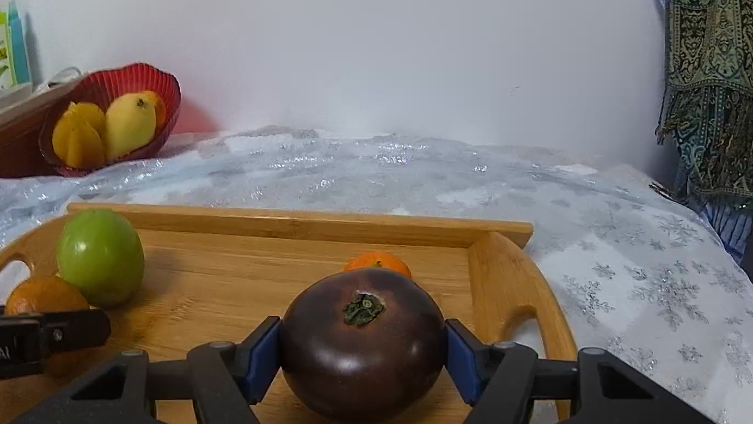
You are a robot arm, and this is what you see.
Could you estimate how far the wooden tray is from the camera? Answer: Approximately 10.8in
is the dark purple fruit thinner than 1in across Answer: Nope
